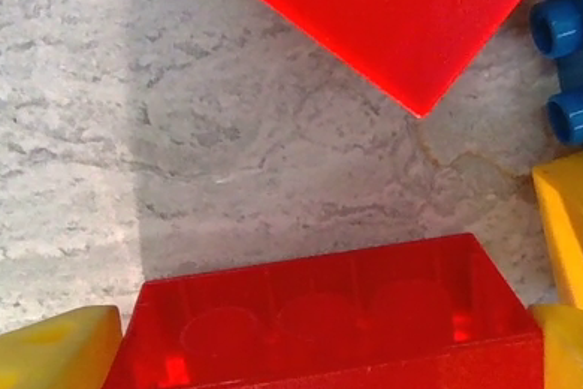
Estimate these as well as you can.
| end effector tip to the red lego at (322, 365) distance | 1.4 cm |
